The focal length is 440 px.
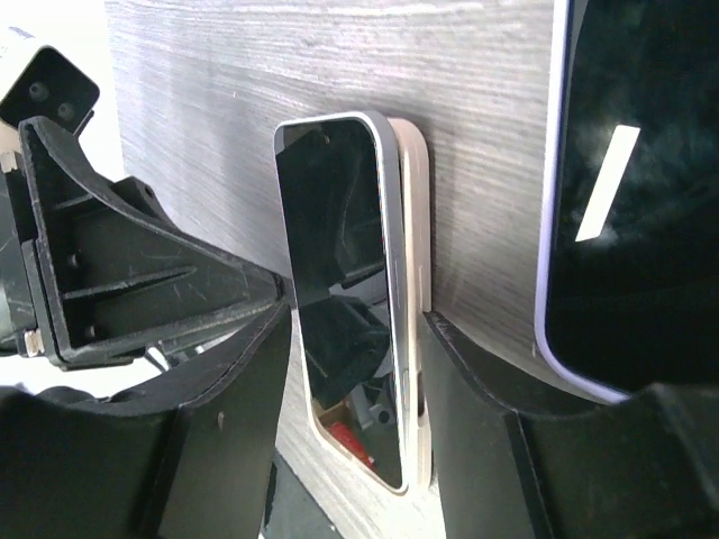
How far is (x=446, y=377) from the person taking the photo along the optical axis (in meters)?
0.103

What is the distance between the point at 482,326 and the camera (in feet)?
0.465

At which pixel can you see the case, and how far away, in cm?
(415, 225), 13.8 cm

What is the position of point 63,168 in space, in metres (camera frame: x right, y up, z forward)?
(-0.120, 0.040, 0.175)

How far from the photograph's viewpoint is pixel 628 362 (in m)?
0.097

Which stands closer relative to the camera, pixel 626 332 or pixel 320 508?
pixel 626 332

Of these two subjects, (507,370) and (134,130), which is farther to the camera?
(134,130)

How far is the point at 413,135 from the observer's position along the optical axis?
136 millimetres

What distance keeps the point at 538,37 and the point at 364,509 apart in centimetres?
21.8

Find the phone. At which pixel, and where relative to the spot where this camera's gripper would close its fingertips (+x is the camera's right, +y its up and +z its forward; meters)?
[338,225], offset (-0.005, 0.033, 0.006)

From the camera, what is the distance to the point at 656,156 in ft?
0.281

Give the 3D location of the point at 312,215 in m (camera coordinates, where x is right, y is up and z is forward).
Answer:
(-0.018, 0.020, 0.166)

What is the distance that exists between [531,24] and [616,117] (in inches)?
1.49

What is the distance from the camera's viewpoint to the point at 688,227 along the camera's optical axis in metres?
0.084

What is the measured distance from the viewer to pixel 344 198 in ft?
0.486

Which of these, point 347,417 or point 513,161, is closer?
point 513,161

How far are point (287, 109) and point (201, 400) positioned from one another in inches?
6.43

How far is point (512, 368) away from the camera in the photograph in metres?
0.092

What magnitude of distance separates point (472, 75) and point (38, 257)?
172mm
